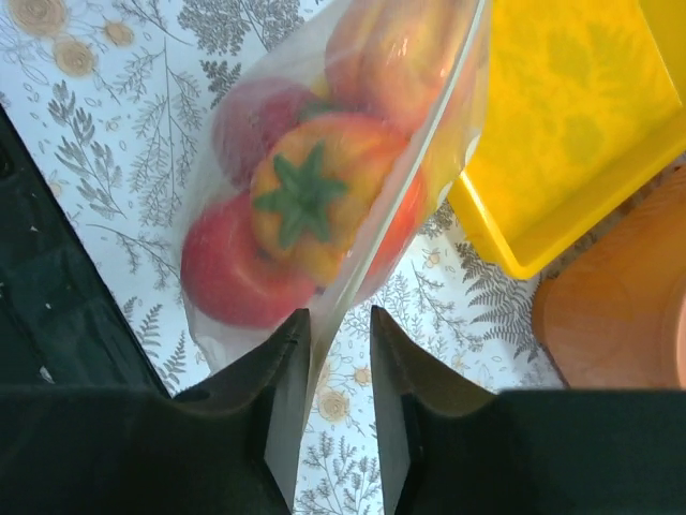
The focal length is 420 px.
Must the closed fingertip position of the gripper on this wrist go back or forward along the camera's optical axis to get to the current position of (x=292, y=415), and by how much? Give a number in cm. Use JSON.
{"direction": "back", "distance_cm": 5.2}

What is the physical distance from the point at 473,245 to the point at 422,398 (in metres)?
0.38

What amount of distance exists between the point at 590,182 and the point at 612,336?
0.655 feet

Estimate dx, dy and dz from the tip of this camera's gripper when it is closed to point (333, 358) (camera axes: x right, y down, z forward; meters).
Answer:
(-0.007, 0.070, 0.240)

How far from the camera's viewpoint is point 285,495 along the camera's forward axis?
0.297 ft

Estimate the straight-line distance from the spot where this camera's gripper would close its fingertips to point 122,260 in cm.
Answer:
25.8

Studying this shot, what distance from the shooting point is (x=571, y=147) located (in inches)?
18.19

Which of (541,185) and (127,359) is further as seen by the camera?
(541,185)

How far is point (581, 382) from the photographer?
40.7 cm

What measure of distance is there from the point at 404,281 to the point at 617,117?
32.6cm

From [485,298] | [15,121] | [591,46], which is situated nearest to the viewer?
[15,121]

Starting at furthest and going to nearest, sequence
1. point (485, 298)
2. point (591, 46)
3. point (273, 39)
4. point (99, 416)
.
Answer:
point (591, 46), point (485, 298), point (273, 39), point (99, 416)

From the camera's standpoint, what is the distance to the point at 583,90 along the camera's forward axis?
1.531 feet

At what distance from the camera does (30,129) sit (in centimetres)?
31.7

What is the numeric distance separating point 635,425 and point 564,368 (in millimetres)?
447

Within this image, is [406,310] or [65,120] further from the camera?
[406,310]

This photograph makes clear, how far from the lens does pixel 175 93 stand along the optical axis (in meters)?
0.35

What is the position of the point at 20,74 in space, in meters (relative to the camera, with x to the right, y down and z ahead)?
(-0.244, -0.142, 0.315)

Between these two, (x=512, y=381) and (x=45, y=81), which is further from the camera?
(x=512, y=381)

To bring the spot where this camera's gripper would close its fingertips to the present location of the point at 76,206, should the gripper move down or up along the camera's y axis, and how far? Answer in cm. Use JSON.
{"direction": "up", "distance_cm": 6.3}

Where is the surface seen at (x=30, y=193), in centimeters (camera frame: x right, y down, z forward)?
(-24.1, -5.3, 32.0)

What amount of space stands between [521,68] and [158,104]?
0.36 meters

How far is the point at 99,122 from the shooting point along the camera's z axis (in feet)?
1.08

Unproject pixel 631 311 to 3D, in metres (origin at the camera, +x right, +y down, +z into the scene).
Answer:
(0.226, 0.039, 0.326)

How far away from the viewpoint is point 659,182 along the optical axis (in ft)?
1.65

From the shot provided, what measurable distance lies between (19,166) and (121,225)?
8.4 cm

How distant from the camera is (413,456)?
0.190 feet
